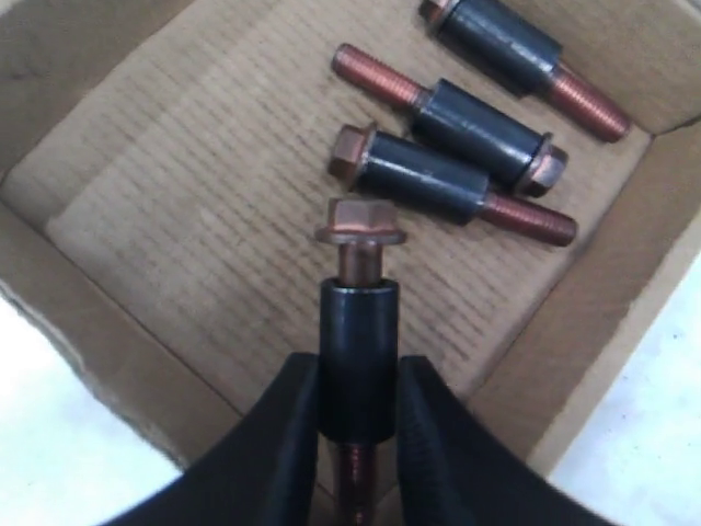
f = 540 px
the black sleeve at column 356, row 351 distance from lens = 4.3 inches
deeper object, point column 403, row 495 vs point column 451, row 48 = point column 451, row 48
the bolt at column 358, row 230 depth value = 4.3 inches
